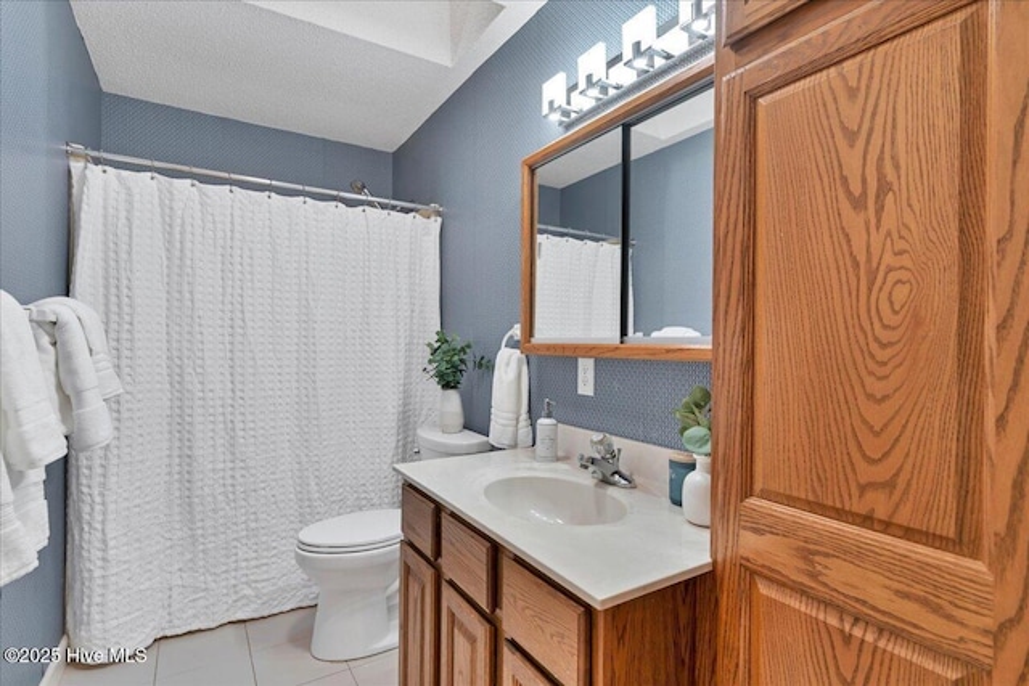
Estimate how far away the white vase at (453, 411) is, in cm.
232.0
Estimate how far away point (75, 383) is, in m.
1.287
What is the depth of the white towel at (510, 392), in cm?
191.1
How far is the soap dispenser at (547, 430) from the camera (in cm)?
166.5
